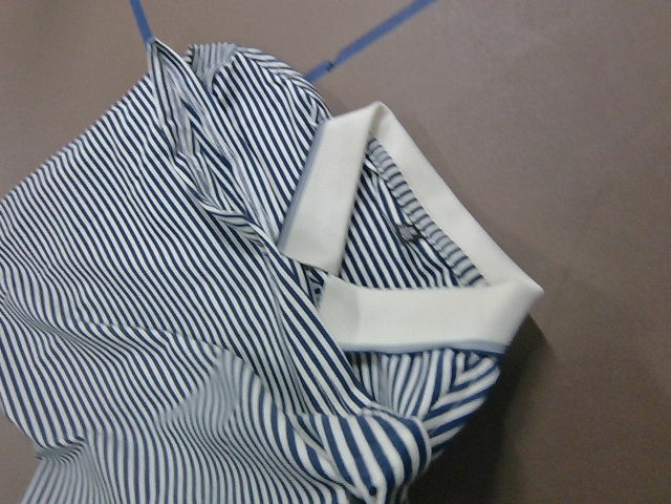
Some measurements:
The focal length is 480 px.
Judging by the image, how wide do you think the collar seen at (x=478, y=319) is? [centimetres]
10.4
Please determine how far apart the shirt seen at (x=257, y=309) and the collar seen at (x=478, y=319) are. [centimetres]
13.8
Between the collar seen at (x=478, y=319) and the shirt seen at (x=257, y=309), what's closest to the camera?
collar
